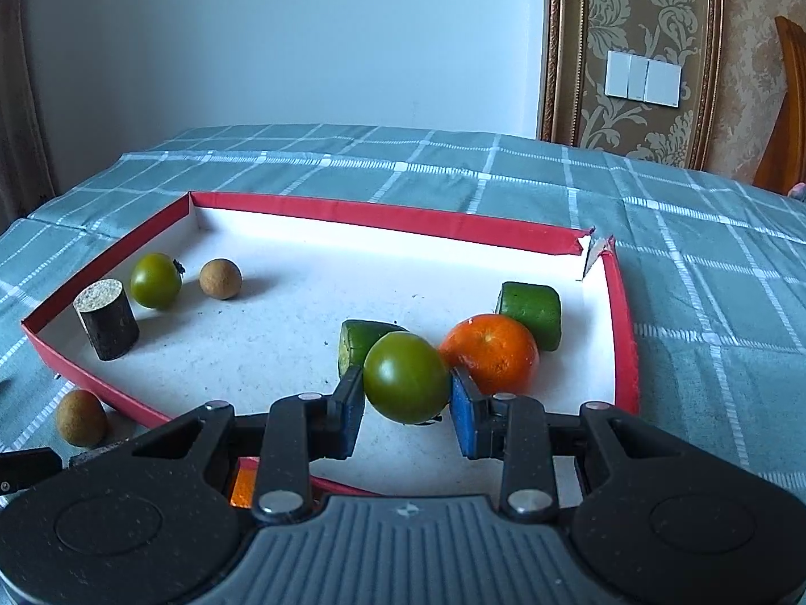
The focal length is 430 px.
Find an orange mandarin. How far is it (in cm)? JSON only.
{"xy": [493, 360], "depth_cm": 16.8}
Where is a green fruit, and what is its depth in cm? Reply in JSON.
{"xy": [407, 377], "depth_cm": 12.5}
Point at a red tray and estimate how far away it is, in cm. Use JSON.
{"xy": [387, 214], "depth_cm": 28.2}
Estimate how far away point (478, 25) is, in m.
0.698
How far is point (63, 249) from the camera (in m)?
0.313
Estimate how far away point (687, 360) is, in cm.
20.0
